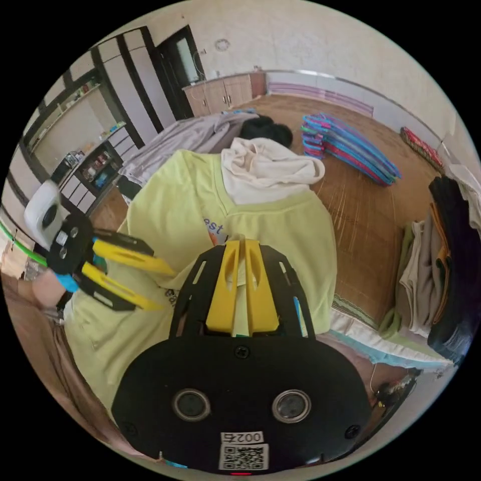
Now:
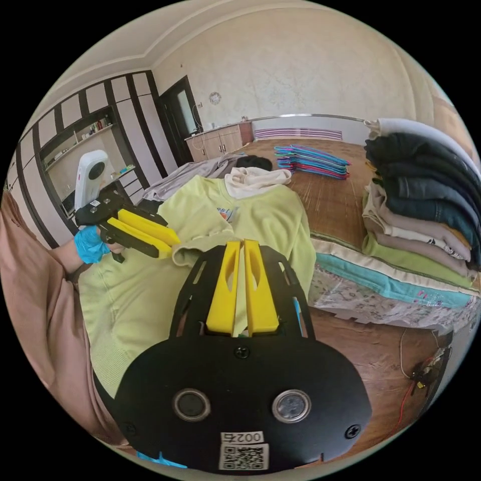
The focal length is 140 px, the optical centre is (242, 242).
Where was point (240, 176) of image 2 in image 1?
[244, 156]
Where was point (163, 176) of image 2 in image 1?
[156, 132]
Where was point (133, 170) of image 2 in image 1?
[124, 127]
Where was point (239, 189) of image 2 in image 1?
[241, 181]
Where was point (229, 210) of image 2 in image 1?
[221, 229]
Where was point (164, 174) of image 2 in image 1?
[158, 128]
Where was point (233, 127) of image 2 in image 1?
[242, 76]
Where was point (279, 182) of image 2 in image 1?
[304, 181]
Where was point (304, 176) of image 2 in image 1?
[336, 168]
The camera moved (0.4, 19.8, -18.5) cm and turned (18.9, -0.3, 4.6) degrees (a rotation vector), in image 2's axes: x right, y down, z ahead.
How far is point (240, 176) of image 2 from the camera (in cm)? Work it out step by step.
Match in image 1: (244, 156)
Lens distortion: too large to triangulate
Depth by eye ≈ 65.1 cm
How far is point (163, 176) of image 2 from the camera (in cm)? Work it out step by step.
Match in image 1: (156, 132)
Lens distortion: too large to triangulate
Depth by eye ≈ 309.9 cm
